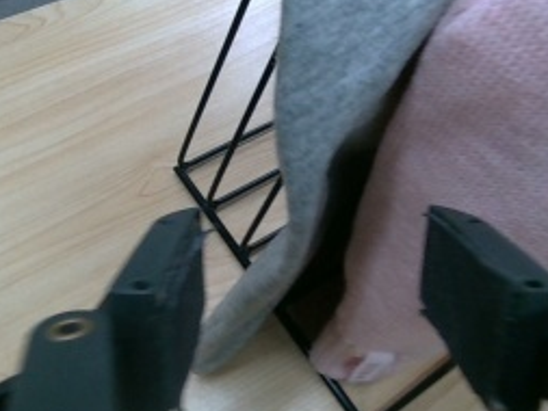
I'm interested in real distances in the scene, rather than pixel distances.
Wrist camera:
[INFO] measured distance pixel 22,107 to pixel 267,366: 209 millimeters.
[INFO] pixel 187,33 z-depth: 321 millimeters.
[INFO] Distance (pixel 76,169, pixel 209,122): 78 millimeters.
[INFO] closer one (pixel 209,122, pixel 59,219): Pixel 59,219.
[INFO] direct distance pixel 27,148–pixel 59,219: 55 millimeters.
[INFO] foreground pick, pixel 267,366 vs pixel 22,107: Pixel 267,366.
